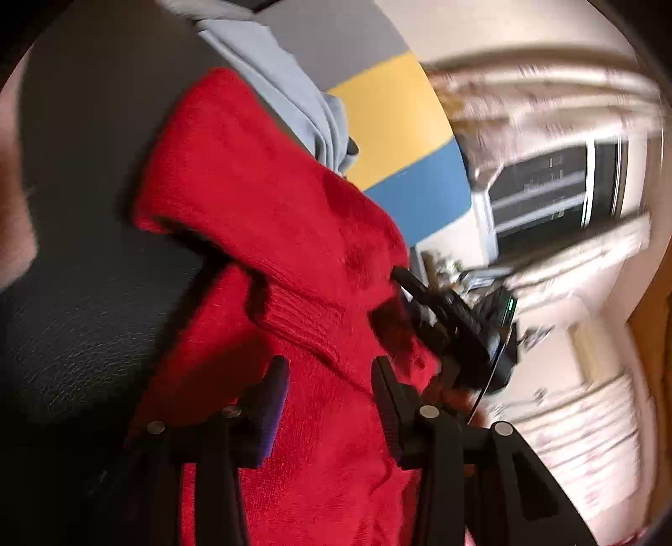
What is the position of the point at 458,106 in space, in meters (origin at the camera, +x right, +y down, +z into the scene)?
(0.501, -0.733, 0.725)

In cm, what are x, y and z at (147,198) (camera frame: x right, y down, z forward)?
(-7.4, -3.8, 8.0)

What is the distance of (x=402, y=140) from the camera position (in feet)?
2.46

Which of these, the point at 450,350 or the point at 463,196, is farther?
the point at 463,196

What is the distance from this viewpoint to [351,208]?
24.1 cm

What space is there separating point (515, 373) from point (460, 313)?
3013 mm

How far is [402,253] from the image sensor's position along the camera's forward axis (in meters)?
0.27

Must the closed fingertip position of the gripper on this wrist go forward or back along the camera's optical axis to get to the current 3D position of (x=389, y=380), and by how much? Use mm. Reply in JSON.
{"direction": "back", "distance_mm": 34}

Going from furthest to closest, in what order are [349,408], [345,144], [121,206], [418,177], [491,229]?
1. [491,229]
2. [418,177]
3. [345,144]
4. [349,408]
5. [121,206]

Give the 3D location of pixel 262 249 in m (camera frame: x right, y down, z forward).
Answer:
(-0.033, -0.021, 0.123)

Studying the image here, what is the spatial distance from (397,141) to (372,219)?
27.23 inches

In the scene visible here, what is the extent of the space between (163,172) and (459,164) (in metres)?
1.08

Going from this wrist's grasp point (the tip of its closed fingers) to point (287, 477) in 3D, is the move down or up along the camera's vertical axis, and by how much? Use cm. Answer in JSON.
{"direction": "down", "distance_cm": 5.4}

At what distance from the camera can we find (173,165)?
88 mm

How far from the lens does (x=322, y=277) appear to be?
0.544ft

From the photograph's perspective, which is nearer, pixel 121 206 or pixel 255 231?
pixel 121 206

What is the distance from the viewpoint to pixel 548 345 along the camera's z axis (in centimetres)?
209.1

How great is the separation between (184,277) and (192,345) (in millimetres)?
33

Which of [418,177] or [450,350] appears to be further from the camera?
[418,177]

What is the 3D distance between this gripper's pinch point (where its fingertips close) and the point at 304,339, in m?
0.02

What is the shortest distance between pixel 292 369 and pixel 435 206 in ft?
3.38

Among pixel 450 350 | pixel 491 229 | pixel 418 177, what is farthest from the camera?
pixel 491 229

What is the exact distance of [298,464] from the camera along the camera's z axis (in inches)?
4.29

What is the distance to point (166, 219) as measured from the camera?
0.09 metres

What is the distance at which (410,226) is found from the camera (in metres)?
1.02

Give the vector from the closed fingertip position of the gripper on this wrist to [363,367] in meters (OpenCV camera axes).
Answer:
(0.025, 0.023, 0.062)

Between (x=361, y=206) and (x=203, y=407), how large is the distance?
220 millimetres
